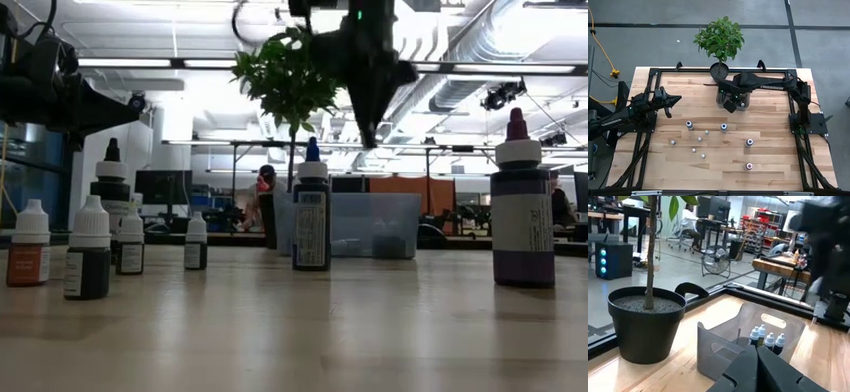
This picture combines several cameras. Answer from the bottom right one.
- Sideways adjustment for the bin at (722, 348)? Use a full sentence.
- The left/right gap between the gripper fingers and the bin at (722, 348) measures 3.4 cm to the left.
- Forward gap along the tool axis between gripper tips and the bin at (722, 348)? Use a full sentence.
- Along the tool axis, the bin at (722, 348) sits beyond the tool tip by 21.8 cm.
